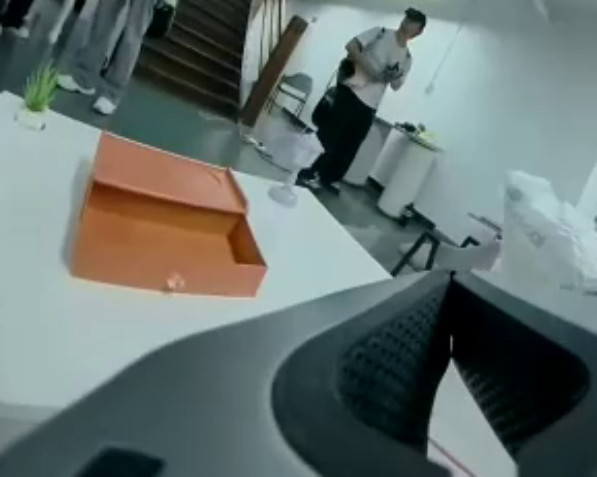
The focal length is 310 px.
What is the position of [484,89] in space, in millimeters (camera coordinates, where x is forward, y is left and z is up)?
(2264, -1637, 1310)

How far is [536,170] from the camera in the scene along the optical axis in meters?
1.923

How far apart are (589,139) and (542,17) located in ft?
4.397

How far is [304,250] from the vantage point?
0.681m

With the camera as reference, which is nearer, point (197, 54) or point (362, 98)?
point (362, 98)

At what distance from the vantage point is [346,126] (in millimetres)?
2378

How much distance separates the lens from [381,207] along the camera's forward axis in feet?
9.039

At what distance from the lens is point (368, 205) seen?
2.816 meters

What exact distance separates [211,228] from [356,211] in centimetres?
212.8

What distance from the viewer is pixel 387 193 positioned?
268.5 centimetres

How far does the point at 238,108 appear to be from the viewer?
3.254 m

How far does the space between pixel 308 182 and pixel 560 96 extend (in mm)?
2252

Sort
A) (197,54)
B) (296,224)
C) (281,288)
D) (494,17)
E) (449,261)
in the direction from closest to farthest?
(281,288)
(296,224)
(449,261)
(494,17)
(197,54)

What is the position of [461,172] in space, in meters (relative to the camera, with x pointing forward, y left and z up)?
(2.473, -1.404, 0.527)

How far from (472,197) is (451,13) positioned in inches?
85.45

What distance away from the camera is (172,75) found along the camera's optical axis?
297.5 centimetres

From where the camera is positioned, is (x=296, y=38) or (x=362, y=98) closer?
(x=362, y=98)

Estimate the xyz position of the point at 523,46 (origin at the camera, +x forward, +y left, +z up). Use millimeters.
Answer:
(1899, -1927, 1659)

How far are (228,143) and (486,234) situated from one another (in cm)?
225.2

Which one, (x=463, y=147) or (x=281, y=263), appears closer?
(x=281, y=263)

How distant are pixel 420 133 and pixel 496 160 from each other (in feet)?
2.785

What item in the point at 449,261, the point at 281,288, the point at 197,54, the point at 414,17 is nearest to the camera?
the point at 281,288

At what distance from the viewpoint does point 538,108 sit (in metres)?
1.857
